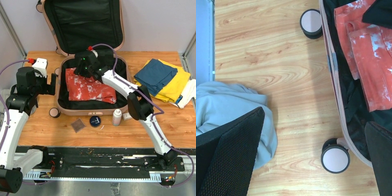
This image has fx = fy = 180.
Ignoring sideways offset, the wheel at 335,158 is ahead of the fingertips along the tool axis by 45 mm.
From the end effector fingertips to the crumpled pale garment at 220,107 it is 275 mm.
To line the gripper up with the wheel at 335,158, it needs to move 39 mm right.
